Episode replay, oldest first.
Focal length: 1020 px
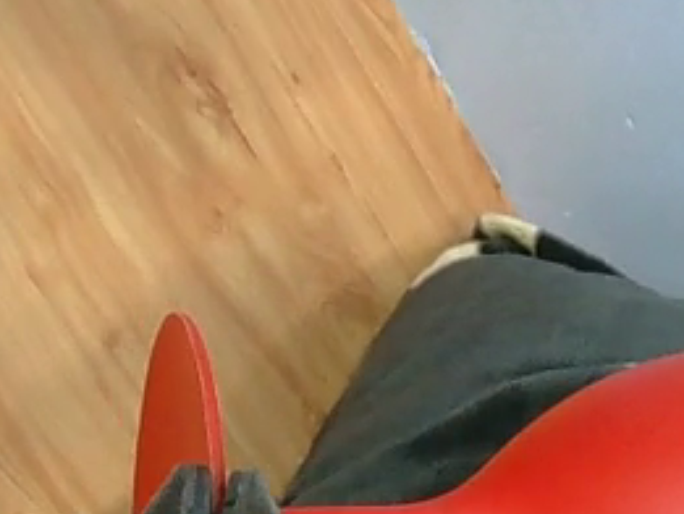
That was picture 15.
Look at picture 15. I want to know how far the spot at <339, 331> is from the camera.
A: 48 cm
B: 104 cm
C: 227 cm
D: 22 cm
A: 48 cm

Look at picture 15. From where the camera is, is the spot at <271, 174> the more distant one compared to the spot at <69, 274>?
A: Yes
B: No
A: Yes

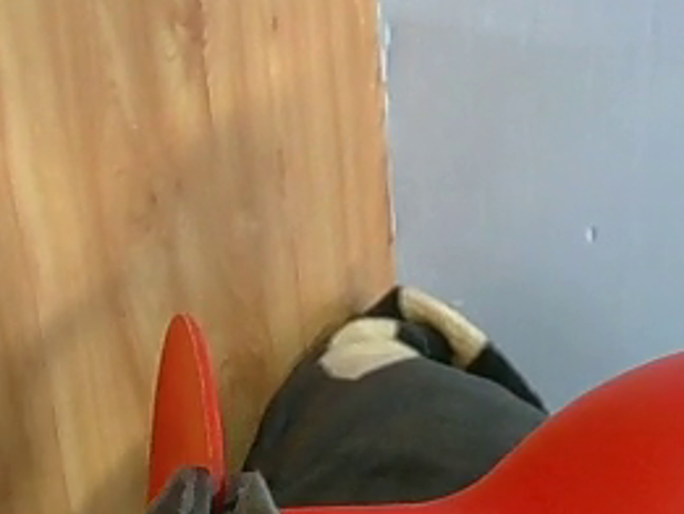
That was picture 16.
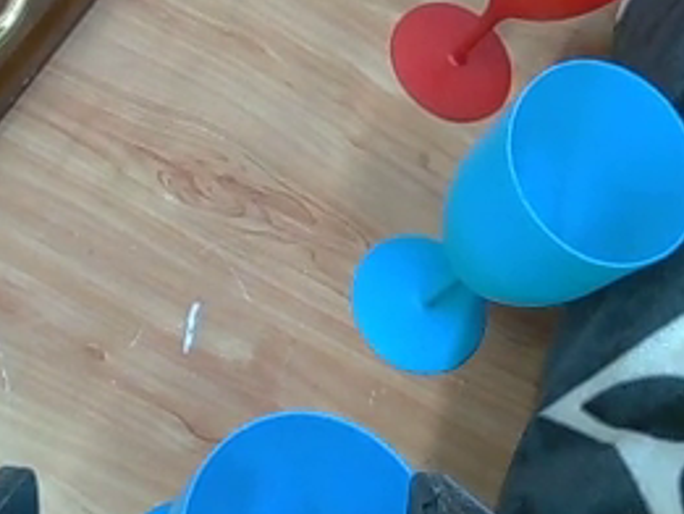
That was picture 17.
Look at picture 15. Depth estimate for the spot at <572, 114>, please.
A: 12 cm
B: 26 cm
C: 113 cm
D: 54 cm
D: 54 cm

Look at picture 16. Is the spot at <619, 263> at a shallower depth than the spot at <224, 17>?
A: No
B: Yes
A: No

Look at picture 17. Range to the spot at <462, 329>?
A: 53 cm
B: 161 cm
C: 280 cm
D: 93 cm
A: 53 cm

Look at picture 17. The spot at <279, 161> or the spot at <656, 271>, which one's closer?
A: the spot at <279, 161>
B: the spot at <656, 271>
B: the spot at <656, 271>

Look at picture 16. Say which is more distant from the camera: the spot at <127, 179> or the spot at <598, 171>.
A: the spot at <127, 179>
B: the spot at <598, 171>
B: the spot at <598, 171>

